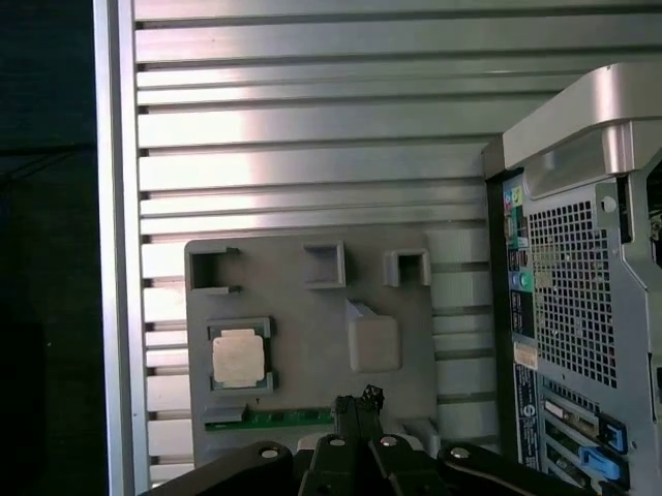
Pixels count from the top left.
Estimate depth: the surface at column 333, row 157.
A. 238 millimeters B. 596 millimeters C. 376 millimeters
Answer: C
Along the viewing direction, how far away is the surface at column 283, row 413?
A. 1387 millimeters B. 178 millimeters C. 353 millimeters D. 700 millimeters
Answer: C
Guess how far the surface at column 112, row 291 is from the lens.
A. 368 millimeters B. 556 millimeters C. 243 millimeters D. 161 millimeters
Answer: A
